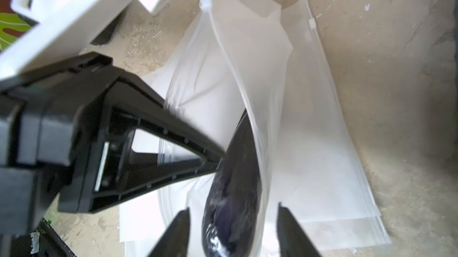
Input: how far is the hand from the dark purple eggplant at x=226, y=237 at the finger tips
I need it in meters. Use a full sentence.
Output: Measured at the fingertips, my distance to the dark purple eggplant at x=226, y=237 is 0.017 m.
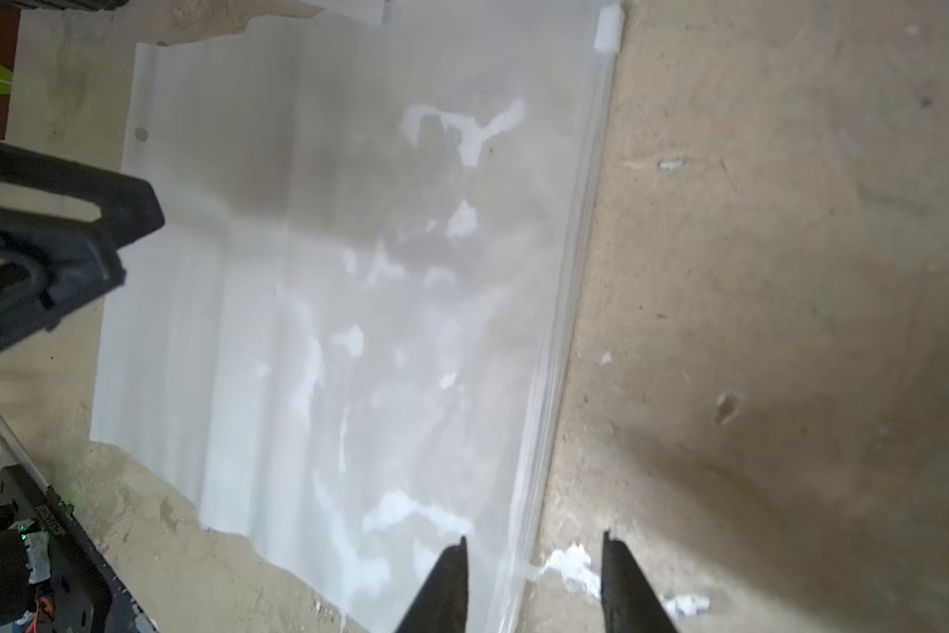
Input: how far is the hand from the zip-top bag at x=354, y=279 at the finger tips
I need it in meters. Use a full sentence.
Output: Measured at the fingertips, my distance to the zip-top bag at x=354, y=279 is 0.144 m.
